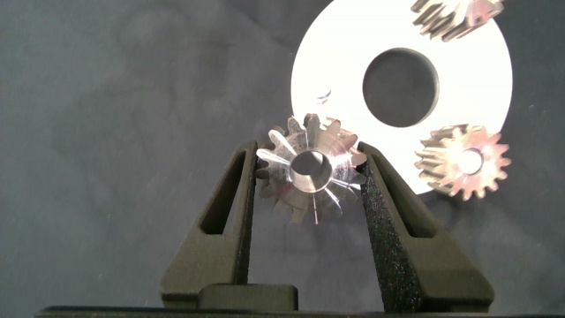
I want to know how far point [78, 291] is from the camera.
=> 8.0 inches
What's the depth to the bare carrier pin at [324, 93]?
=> 7.2 inches
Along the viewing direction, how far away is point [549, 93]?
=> 7.3 inches
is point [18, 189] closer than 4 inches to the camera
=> nope
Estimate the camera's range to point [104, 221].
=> 7.8 inches
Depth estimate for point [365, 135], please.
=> 7.2 inches
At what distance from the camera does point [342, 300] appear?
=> 7.9 inches
